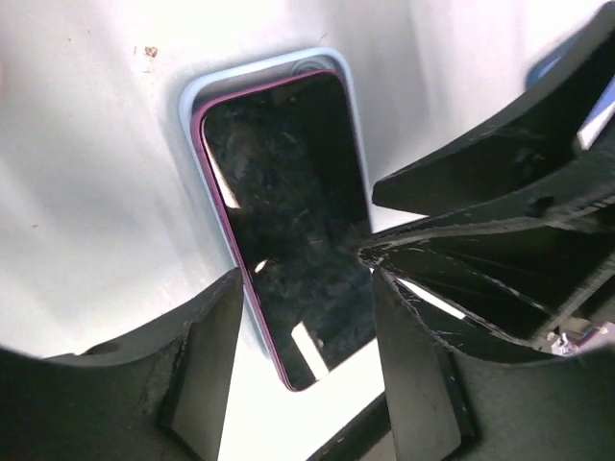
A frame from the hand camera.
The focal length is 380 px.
the pale blue phone case seen at <190, 101> side relative to gripper (left/right):
left
the pale blue phone case seen at <190, 101> distance along gripper axis:
52 mm
